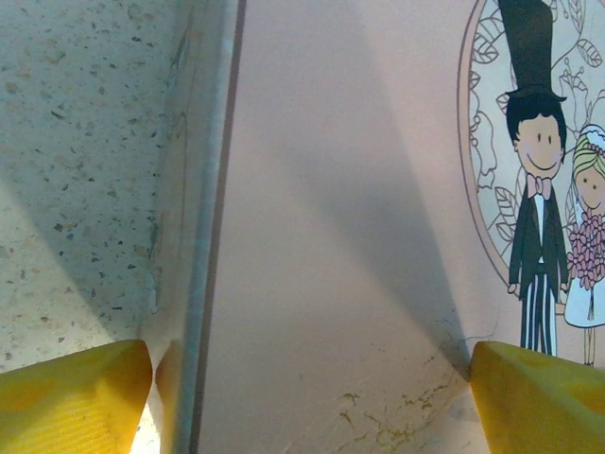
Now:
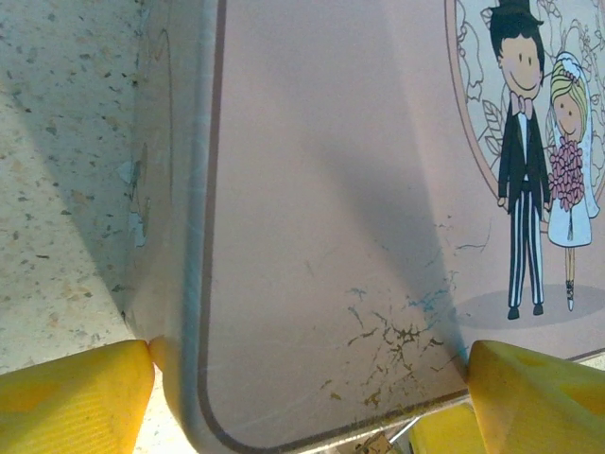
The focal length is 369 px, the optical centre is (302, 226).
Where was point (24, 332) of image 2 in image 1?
hidden
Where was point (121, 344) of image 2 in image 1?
on the gripper
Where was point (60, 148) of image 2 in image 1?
[121, 208]
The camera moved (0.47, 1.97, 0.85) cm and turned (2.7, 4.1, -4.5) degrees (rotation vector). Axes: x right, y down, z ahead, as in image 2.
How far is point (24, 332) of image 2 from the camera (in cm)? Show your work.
In image 1: hidden, so can't triangulate
Depth by eye ≈ 11.1 cm
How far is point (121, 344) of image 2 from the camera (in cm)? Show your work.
In image 1: it moves with the camera, so can't triangulate
Depth by eye ≈ 8.5 cm
